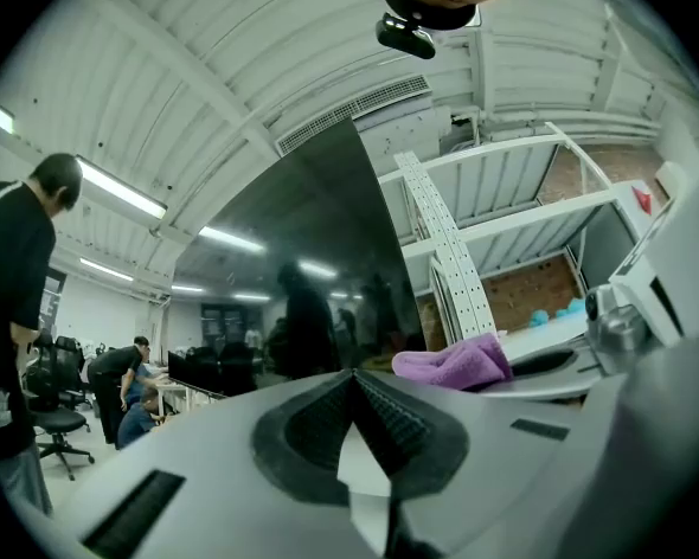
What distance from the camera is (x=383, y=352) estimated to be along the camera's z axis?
0.270 metres

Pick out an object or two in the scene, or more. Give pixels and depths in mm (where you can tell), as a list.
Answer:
- screen [307,284]: 358 mm
- cloth [455,364]

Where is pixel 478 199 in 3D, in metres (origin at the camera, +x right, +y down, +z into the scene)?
(0.836, -0.526, 0.974)

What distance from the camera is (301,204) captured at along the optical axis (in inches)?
16.89

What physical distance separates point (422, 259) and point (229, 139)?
6.259ft

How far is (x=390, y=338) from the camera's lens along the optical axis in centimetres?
27.1

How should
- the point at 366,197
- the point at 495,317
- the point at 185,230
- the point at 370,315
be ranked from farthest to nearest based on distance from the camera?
1. the point at 185,230
2. the point at 495,317
3. the point at 366,197
4. the point at 370,315

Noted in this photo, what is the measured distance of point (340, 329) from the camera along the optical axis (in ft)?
1.010

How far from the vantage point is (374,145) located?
4.088 feet

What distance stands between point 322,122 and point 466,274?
143.7 cm

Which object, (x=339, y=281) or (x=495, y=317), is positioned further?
(x=495, y=317)

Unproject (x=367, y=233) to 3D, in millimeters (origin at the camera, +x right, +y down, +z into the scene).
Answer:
(35, -86, 331)

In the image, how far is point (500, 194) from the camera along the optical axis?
36.37 inches

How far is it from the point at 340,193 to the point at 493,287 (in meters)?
1.192

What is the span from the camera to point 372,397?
0.084m

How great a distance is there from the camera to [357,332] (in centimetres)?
29.5

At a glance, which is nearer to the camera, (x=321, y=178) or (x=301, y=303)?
(x=301, y=303)

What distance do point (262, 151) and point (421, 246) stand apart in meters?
1.513
